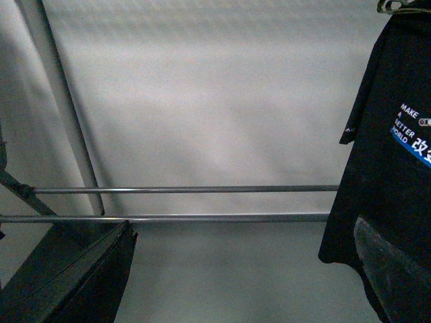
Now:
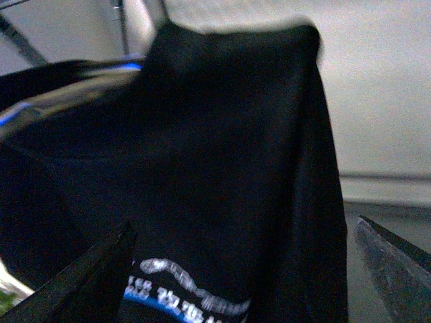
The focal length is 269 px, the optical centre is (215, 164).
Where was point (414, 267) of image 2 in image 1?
on the gripper
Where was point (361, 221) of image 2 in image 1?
on the gripper
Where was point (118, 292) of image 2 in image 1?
on the gripper
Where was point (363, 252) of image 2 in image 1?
on the gripper
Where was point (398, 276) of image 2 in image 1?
on the gripper
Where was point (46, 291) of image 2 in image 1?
on the gripper
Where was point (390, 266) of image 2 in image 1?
on the gripper
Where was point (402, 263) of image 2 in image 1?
on the gripper
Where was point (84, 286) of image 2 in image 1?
on the gripper
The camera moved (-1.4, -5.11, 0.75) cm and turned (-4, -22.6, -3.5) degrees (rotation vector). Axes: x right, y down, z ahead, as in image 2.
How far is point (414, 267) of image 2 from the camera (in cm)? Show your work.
Same point in image 1: it moves with the camera, so can't triangulate
Estimated depth ≈ 7.3 cm
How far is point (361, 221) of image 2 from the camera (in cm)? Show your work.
Same point in image 1: it moves with the camera, so can't triangulate
Estimated depth ≈ 9.6 cm
